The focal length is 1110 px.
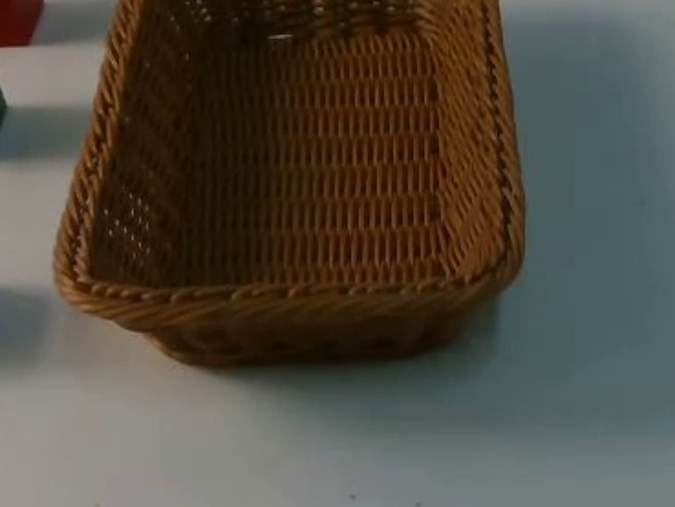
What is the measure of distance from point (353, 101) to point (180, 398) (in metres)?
0.215

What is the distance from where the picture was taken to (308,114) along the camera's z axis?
63.1 cm

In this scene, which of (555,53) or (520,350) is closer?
(520,350)

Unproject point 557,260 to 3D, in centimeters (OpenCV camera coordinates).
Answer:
(10.8, 0.3, 54.7)

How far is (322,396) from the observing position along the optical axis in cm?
49.8

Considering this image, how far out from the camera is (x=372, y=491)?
458mm

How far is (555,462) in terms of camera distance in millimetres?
460

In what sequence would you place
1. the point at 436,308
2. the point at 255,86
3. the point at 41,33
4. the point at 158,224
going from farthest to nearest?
the point at 41,33 → the point at 255,86 → the point at 158,224 → the point at 436,308

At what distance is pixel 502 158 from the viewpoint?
0.501 m

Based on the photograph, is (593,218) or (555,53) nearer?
(593,218)

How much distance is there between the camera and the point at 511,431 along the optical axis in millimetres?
474

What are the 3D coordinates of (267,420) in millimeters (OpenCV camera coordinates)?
(-31, 73, 490)

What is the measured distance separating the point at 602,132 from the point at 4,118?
0.338 m

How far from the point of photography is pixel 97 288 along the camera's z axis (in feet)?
1.519

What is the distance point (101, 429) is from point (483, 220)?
19.1 centimetres

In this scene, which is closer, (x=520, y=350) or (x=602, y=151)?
(x=520, y=350)

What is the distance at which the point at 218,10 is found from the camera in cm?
67.6

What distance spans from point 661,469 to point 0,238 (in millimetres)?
349

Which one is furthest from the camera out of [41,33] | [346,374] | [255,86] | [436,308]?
[41,33]

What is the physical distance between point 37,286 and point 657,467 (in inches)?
12.18

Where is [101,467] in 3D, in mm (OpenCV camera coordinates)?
(-100, 91, 479)

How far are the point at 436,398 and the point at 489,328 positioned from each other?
4.8cm

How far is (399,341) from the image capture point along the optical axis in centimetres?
49.1
